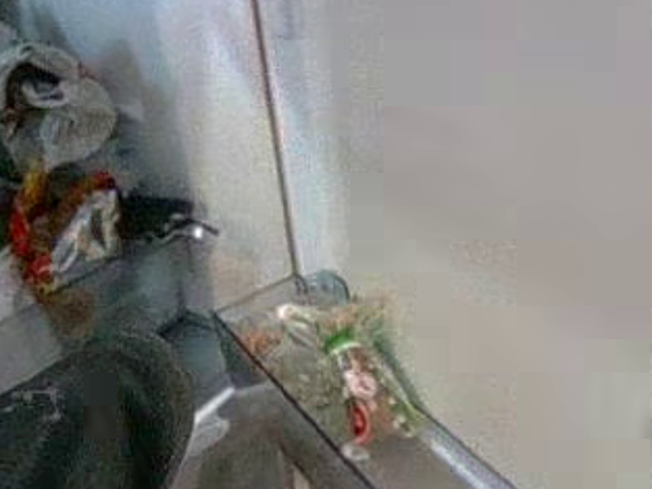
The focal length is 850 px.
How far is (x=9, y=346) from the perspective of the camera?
717mm

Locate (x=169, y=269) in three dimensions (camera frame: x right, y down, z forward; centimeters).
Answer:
(-14.9, 2.6, 82.3)

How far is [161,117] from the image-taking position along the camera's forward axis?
0.78 meters

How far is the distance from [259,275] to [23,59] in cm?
26.5

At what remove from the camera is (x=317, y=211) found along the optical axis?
0.70 m

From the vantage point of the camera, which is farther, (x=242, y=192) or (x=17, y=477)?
(x=242, y=192)

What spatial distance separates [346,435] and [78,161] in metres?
0.35

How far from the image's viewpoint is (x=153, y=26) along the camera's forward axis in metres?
0.75

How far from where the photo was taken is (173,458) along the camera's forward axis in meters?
0.10

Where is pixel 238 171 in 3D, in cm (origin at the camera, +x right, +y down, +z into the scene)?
(-7.5, -6.2, 75.1)

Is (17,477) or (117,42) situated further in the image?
(117,42)

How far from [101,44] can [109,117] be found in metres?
0.07

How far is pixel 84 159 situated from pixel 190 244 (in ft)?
0.39

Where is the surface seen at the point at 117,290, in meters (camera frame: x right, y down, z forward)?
(-0.190, 0.044, 0.788)

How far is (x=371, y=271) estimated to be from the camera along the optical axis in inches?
26.57

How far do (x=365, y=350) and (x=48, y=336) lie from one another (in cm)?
29.3

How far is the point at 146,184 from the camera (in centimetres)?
81.1

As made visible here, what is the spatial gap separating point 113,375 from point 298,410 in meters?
0.57

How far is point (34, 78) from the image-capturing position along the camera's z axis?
2.428 ft

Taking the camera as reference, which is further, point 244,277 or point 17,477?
point 244,277

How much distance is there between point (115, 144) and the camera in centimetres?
78.4
